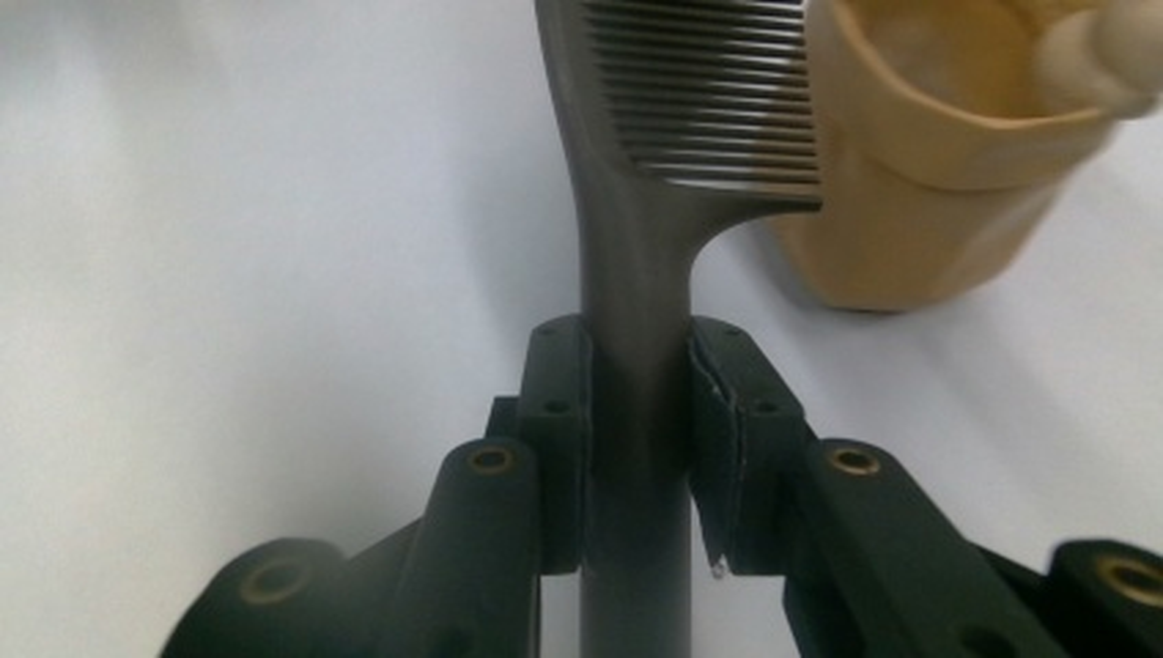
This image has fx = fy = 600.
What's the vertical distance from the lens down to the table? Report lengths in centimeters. About 17.4 centimeters.
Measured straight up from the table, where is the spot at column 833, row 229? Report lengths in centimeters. About 3.1 centimeters.
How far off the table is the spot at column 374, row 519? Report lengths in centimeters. About 0.0 centimeters.
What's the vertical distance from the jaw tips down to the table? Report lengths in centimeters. About 6.7 centimeters.
